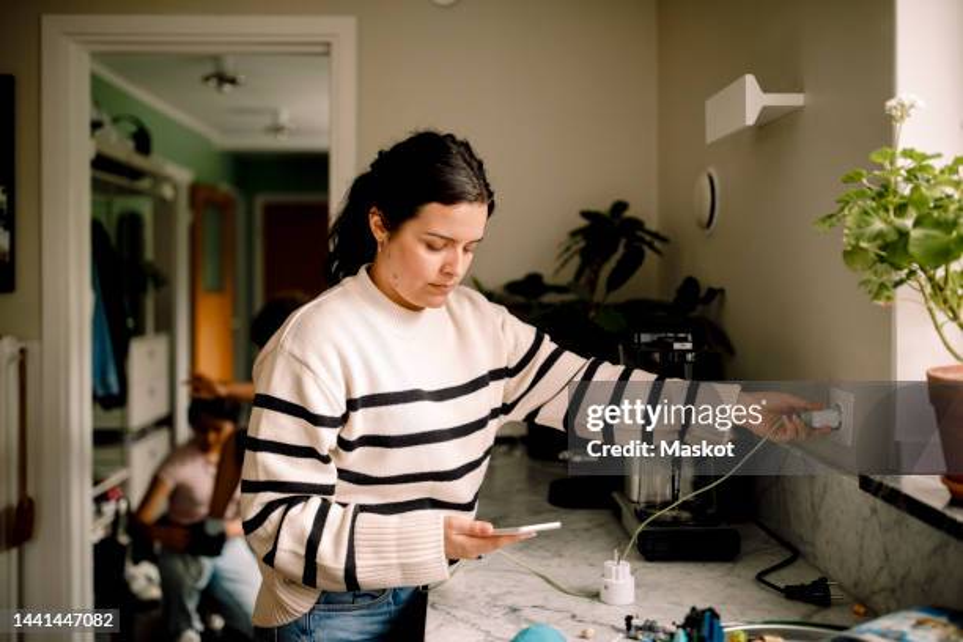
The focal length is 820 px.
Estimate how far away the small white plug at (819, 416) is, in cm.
128.4
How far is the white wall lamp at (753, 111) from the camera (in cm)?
148.1
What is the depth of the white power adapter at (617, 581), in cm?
121.1
